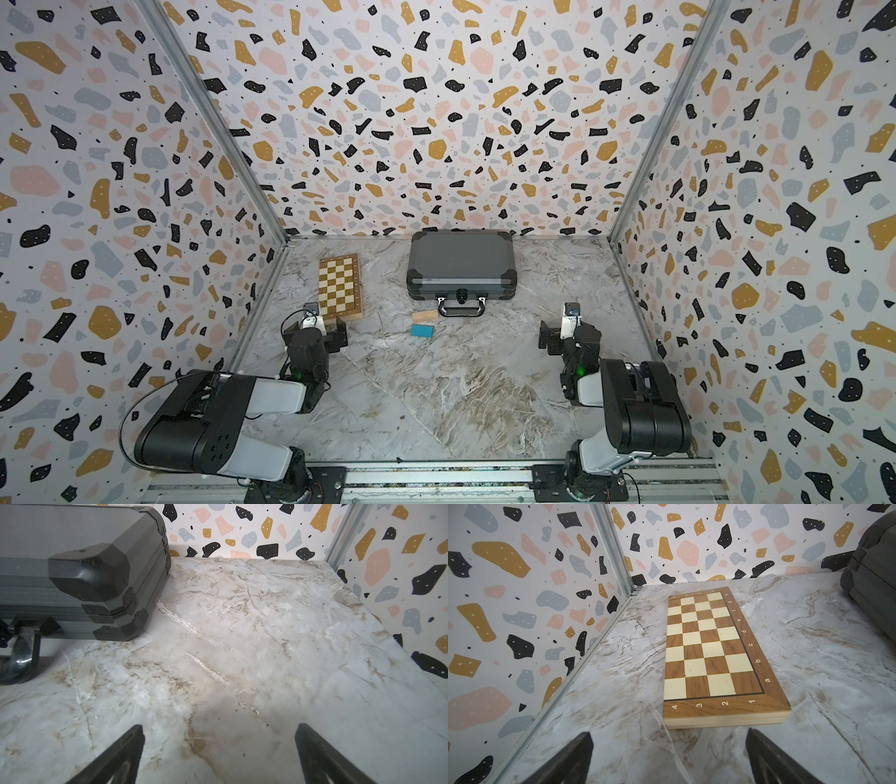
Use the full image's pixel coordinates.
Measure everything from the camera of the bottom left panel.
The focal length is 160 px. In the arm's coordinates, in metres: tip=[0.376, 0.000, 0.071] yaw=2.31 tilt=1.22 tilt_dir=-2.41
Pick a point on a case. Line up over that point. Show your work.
Case: pixel (72, 552)
Where the gripper would land: (220, 754)
Gap right in the picture ~ -0.146 m
Gap up in the picture ~ 0.133 m
Picture right, in the arm's axes = (cos(yaw), sin(yaw)) = (cos(2.31), sin(2.31)) = (-0.674, 0.739)
Picture up, in the arm's axes = (-sin(yaw), cos(yaw)) = (-0.739, -0.674)
Move = gap right * picture right + gap up * picture up = -0.146 * (-0.674, 0.739) + 0.133 * (-0.739, -0.674) = (0.000, -0.198) m
Goal = tip + move = (0.376, 0.000) + (0.000, -0.198) = (0.376, -0.198) m
Length of the move = sqrt(0.000**2 + (-0.198)**2) = 0.198 m
Lined up to begin with (within 0.02 m)? 0.198 >= 0.02, so no
